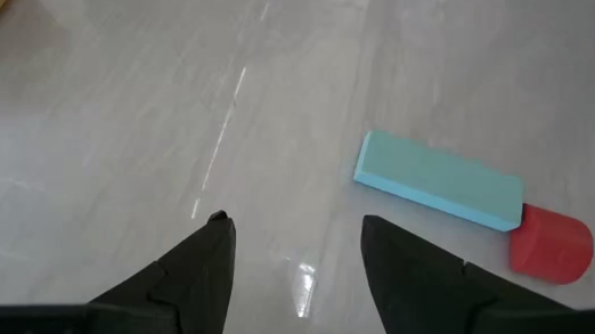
If the gripper were directly over the small red block @ (551,243) but should be over the mint bar, which way should it shift to correct the error, left or right?
Left.

Would swinging the camera right bring the mint bar closer to the middle of the image?
Yes.

After a horizontal flip of this frame, like a selfie preview, where would the small red block @ (551,243) appear: right or left?
Left.

